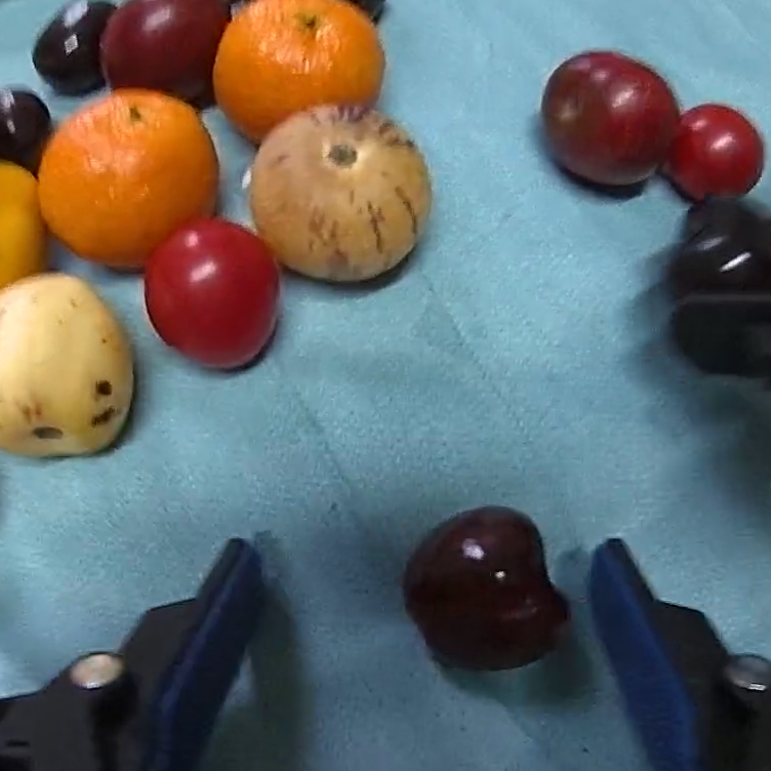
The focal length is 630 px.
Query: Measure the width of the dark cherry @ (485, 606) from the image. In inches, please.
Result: It's about 1.0 in across.
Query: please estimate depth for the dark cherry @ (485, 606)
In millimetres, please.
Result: It's about 108 mm away.
